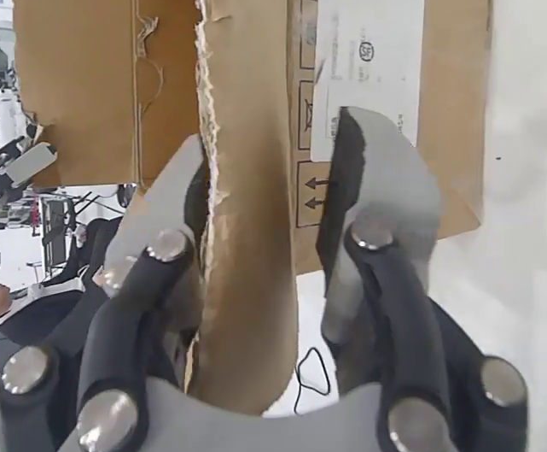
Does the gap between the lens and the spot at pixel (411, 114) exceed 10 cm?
Yes.
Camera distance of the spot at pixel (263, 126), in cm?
10.6 cm.
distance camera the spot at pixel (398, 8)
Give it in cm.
19.2 cm.
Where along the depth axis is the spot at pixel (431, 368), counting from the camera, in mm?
69 mm.
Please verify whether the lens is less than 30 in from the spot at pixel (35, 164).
Yes.
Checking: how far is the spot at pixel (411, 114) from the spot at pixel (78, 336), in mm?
192 mm.
